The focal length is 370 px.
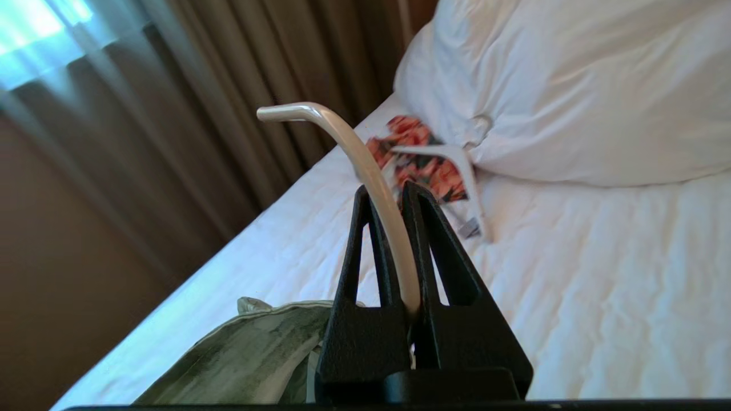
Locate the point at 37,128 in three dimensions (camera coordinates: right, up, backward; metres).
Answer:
(-1.104, 0.262, -1.208)

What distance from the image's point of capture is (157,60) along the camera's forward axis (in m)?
1.42

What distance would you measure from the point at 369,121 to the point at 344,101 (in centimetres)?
74.0

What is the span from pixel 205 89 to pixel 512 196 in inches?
49.87

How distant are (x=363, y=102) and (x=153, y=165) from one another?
112.3 cm

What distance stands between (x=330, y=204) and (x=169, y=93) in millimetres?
926

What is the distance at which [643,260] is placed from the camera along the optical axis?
67.4 centimetres

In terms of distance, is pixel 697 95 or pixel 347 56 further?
pixel 347 56

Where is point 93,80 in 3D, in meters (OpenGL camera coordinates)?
(-0.982, 0.454, -1.294)

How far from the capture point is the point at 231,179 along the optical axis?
175.8 cm

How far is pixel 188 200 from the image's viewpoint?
1.66 meters

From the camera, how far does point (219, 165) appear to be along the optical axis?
5.585ft

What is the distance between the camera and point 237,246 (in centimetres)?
105.4

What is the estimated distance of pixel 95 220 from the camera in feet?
4.59

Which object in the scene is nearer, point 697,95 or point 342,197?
point 697,95

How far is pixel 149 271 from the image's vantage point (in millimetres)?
1587

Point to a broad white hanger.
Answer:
(450,157)

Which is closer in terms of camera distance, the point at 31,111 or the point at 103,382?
the point at 103,382
